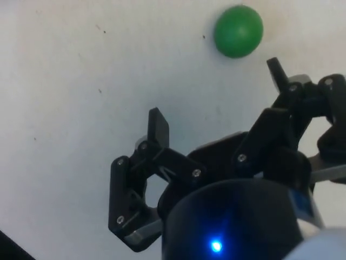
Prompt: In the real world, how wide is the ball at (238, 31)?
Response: 4.2 cm

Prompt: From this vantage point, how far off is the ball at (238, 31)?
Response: 27.5 cm

